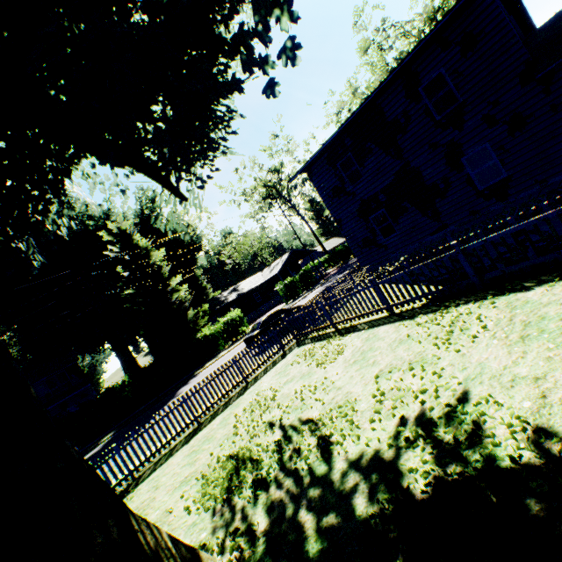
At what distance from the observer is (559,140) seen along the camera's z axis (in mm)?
9961

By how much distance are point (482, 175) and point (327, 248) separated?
154 ft

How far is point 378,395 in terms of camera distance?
582 cm

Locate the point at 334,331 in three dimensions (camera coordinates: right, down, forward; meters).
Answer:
(2.31, 2.19, 12.20)

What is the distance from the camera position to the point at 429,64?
11.5 meters

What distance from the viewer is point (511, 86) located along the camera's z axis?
10203mm

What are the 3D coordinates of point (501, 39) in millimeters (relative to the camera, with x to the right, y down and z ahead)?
(7792, -8504, 9914)

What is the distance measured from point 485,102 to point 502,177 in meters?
2.98

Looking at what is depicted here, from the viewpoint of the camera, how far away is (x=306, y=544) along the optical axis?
3.62 meters

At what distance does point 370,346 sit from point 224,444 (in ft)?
16.4

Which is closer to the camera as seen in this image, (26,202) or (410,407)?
(410,407)

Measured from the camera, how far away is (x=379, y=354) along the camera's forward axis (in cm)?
759

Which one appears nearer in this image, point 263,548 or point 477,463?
point 477,463

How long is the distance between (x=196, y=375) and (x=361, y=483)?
70.1 feet

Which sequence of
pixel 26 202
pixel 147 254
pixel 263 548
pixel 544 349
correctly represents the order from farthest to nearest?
1. pixel 147 254
2. pixel 26 202
3. pixel 544 349
4. pixel 263 548

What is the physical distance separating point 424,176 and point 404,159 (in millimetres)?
1260

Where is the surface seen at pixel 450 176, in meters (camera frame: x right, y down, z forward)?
(7.58, -4.64, 12.54)

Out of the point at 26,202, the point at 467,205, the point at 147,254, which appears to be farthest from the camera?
the point at 147,254

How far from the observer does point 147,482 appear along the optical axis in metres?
8.31

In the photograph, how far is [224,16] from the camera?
7102mm

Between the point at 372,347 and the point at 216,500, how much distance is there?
5.38 metres

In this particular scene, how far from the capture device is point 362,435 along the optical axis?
16.2 feet

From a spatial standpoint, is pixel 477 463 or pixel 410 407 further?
pixel 410 407
